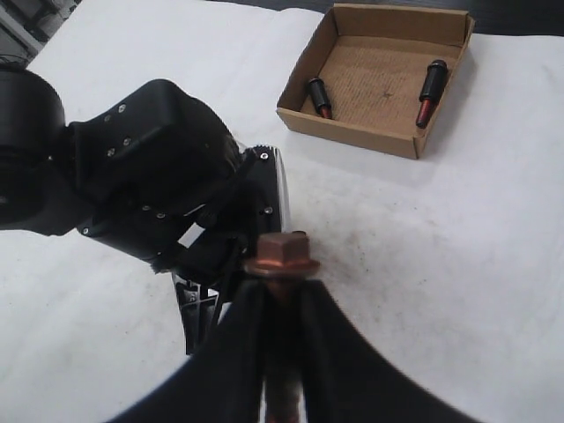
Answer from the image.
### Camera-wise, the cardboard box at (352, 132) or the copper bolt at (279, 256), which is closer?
the copper bolt

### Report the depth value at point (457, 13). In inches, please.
approximately 17.0 in

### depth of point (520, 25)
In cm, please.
approximately 44.7 cm

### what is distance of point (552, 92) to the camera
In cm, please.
approximately 40.4 cm

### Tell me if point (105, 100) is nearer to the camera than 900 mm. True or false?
true

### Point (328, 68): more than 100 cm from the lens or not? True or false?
false

